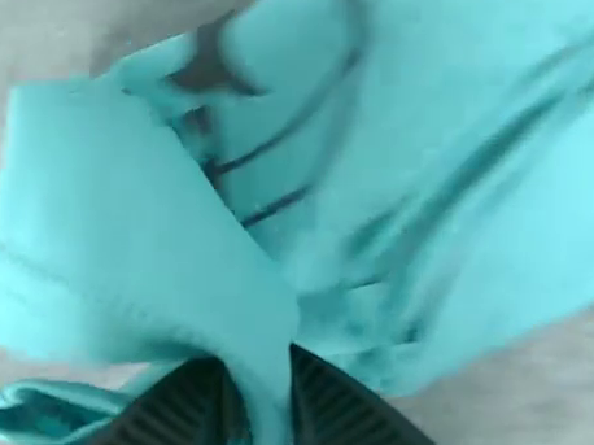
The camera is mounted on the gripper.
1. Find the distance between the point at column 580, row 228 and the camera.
Depth: 0.201 m.
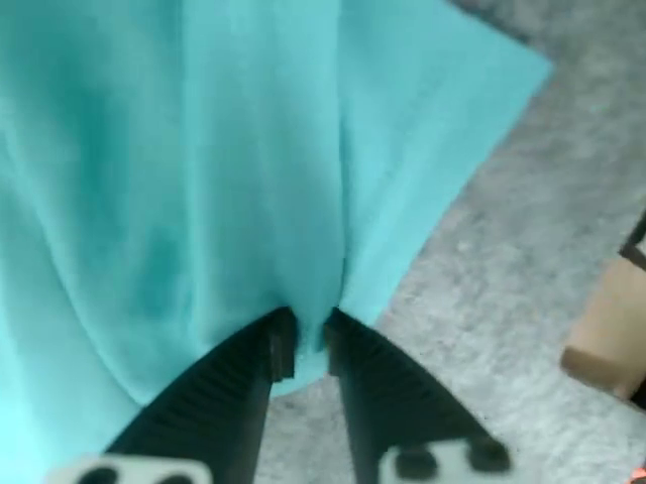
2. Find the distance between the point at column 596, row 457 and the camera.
Depth: 0.187 m.
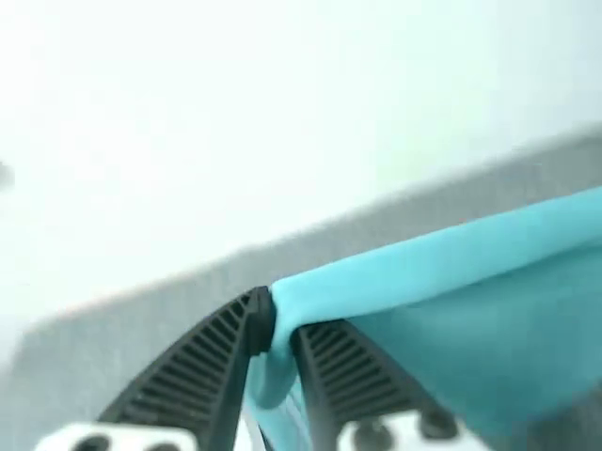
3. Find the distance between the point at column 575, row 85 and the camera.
Depth: 0.506 m.
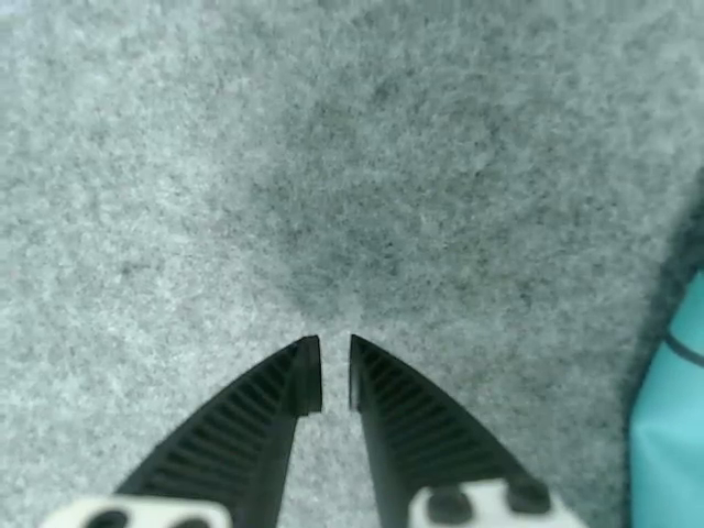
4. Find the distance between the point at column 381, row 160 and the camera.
Depth: 0.124 m.
